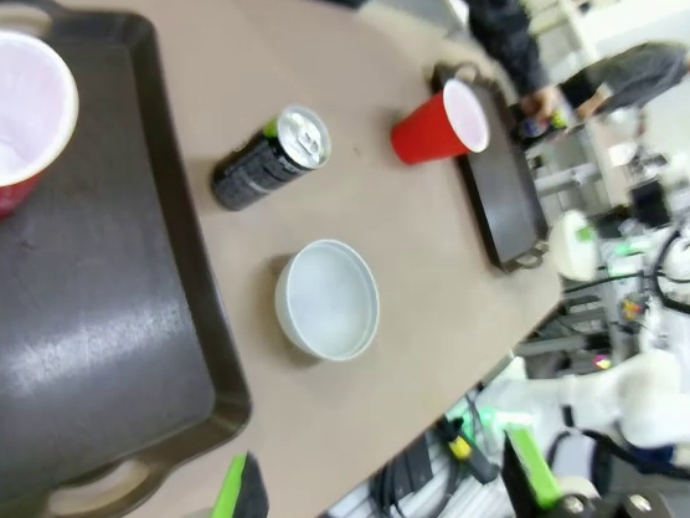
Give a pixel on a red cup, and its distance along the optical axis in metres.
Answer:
(6, 112), 0.242 metres

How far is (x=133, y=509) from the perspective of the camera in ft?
0.92

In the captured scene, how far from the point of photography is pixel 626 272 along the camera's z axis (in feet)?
6.32

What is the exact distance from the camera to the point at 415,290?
595 millimetres

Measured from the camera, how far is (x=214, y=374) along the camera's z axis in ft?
1.22

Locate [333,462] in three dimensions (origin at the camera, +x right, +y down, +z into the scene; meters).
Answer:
(-0.013, 0.215, 0.443)

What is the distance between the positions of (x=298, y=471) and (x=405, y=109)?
53.6 cm

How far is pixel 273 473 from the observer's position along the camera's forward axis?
15.52 inches

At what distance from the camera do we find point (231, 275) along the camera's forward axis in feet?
1.37

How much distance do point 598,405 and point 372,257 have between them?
56.5 centimetres

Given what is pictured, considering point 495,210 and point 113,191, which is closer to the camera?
point 113,191

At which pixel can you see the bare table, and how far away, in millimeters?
[360, 211], 555 millimeters

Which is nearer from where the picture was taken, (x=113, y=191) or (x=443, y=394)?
(x=113, y=191)

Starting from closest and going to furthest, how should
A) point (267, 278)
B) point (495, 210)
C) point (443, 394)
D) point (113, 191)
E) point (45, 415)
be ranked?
point (45, 415) → point (113, 191) → point (267, 278) → point (443, 394) → point (495, 210)

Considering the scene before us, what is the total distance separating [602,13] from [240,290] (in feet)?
11.24

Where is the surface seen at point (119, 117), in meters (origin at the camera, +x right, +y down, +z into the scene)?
(-0.200, -0.128, 0.355)

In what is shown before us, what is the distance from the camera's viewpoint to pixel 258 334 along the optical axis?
422 millimetres

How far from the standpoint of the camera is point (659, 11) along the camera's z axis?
2.25m

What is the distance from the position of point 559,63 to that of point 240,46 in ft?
9.63
